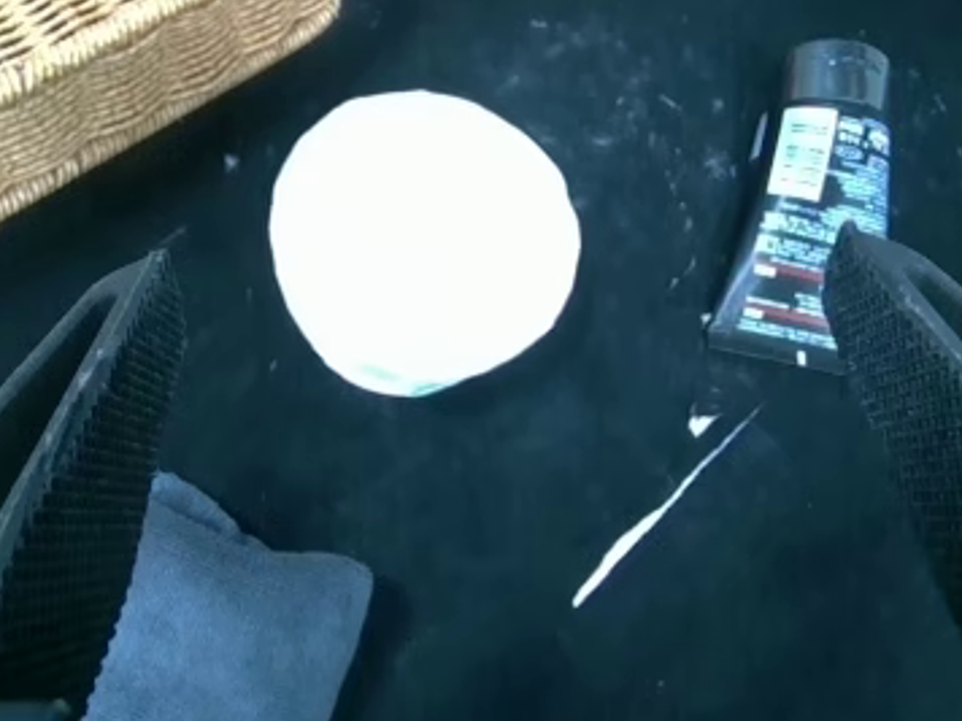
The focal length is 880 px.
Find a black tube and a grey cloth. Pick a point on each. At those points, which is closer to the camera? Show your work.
Black tube: at (822, 144), depth ≈ 33.5 cm
Grey cloth: at (241, 622), depth ≈ 23.3 cm
Depths: 23.3 < 33.5
Answer: grey cloth
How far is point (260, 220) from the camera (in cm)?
32.0
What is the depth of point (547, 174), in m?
0.305
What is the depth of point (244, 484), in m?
0.288
